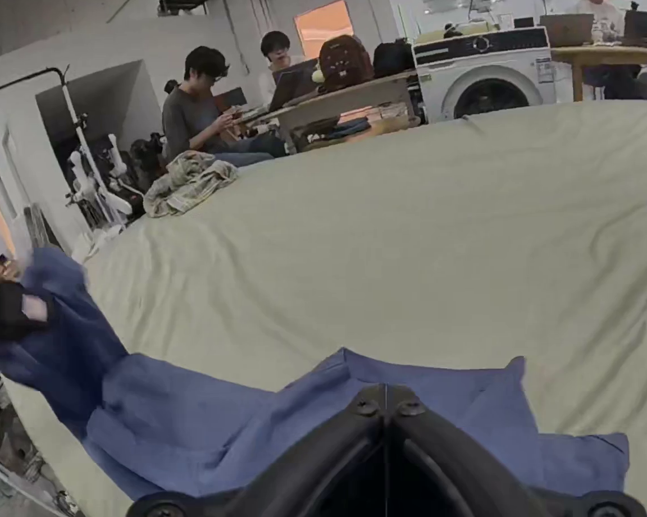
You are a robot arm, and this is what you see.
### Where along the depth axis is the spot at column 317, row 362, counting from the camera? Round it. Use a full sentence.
Relative to the camera, the spot at column 317, row 362 sits at a depth of 0.27 meters.

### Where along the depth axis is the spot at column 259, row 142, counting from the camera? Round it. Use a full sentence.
Relative to the camera, the spot at column 259, row 142 sits at a depth of 1.74 meters.

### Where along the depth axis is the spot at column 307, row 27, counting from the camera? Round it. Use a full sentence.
Relative to the camera, the spot at column 307, row 27 sits at a depth of 5.02 meters.

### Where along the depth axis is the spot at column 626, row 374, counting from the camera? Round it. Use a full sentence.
Relative to the camera, the spot at column 626, row 374 sits at a depth of 0.13 meters.

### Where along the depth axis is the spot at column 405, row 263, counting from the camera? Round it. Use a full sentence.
Relative to the camera, the spot at column 405, row 263 sits at a depth of 0.34 meters.

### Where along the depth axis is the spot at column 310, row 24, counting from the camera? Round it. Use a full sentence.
Relative to the camera, the spot at column 310, row 24 sits at a depth of 4.99 meters.

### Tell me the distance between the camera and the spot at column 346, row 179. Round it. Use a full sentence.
Along the camera's viewing axis, the spot at column 346, row 179 is 0.66 meters out.

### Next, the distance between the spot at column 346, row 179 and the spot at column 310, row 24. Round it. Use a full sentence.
The vector from the spot at column 346, row 179 to the spot at column 310, row 24 has a length of 6.04 meters.

